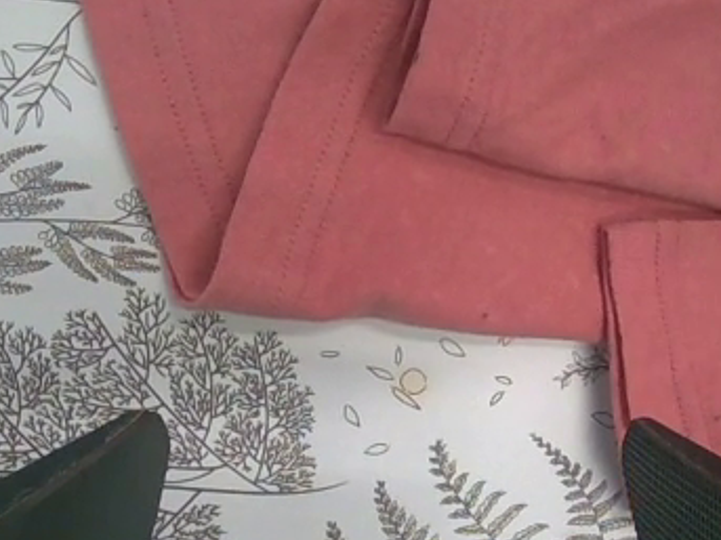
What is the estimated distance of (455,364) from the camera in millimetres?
227

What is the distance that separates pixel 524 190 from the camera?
21.9cm

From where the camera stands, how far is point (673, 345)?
0.716ft

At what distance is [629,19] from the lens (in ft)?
0.675

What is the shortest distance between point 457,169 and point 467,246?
0.020 metres

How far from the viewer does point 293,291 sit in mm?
202

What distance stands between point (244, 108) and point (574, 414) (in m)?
0.124

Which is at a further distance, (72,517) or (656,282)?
(656,282)

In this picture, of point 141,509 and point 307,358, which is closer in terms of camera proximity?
point 141,509

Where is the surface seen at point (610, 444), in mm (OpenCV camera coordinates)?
(73, 51, 235)

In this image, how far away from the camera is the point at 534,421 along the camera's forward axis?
231mm

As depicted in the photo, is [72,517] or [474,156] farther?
[474,156]

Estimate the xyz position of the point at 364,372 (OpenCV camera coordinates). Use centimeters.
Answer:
(0.1, 2.8, 22.3)

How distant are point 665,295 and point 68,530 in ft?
0.545

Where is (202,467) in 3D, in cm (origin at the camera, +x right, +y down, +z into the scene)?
(-4.2, 5.3, 22.0)

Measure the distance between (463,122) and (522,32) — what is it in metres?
0.026

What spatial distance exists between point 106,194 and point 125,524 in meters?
0.102

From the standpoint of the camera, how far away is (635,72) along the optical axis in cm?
20.8

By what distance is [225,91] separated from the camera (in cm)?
20.7

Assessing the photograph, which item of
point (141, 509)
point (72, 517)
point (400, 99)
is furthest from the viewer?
point (400, 99)

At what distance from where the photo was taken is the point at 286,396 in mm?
221

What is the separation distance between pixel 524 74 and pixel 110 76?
99mm

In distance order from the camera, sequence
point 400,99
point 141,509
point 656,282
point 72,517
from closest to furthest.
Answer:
point 72,517 < point 141,509 < point 400,99 < point 656,282
